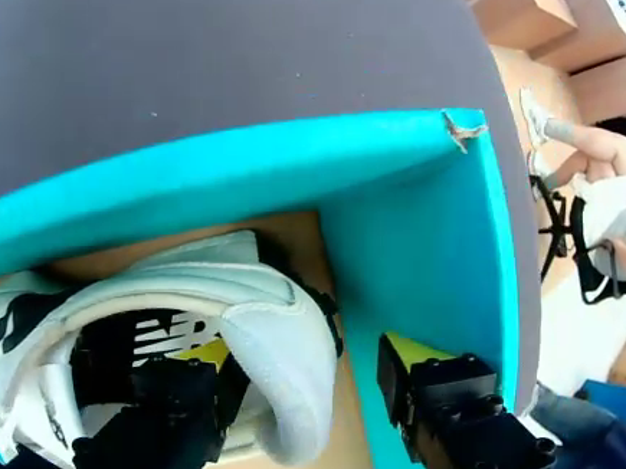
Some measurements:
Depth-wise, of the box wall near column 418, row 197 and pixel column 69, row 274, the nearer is the box wall near column 418, row 197.
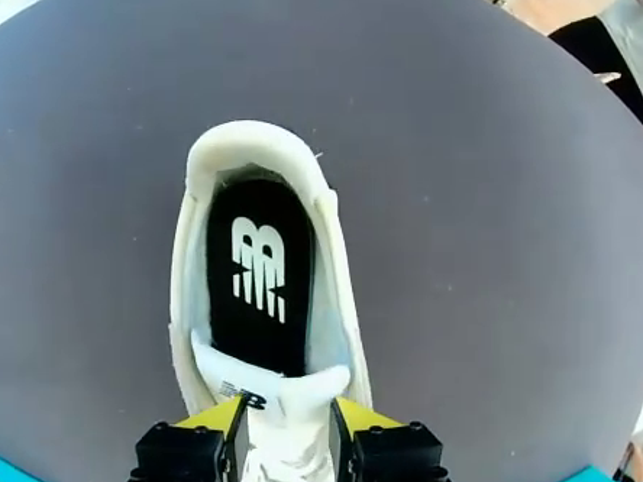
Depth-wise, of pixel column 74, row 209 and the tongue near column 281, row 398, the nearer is the tongue near column 281, row 398.
